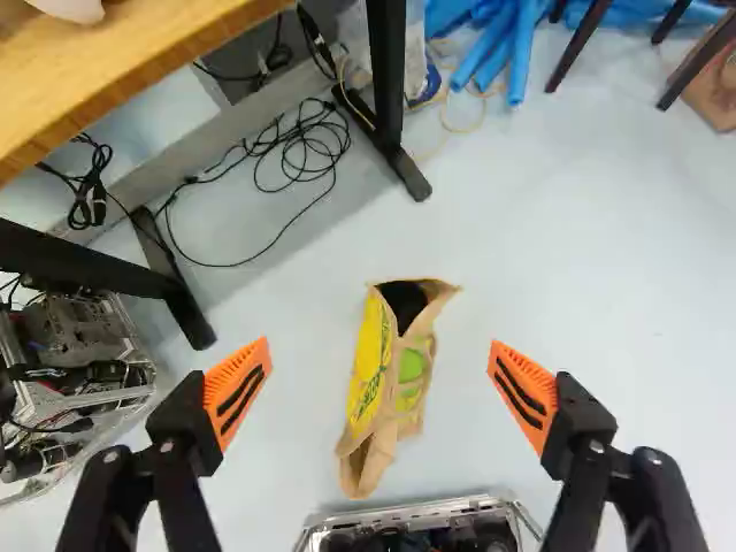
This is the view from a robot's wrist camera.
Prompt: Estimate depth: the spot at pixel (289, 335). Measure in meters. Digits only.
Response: 0.885

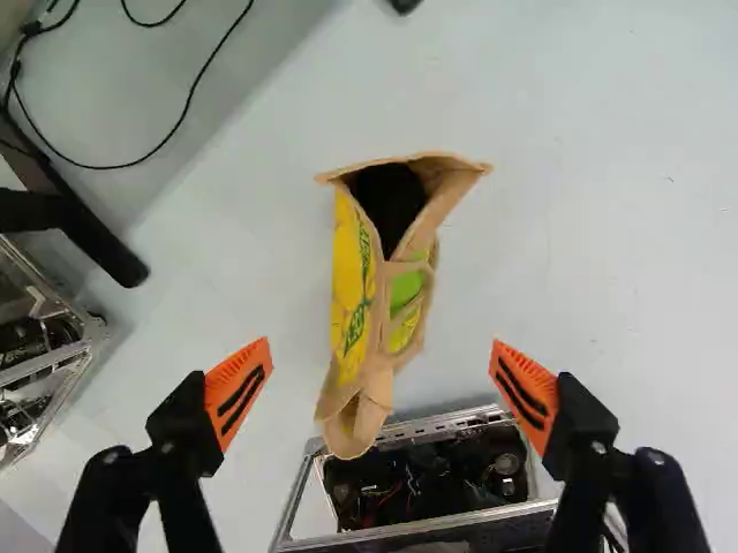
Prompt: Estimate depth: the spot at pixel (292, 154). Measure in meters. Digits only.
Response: 0.618

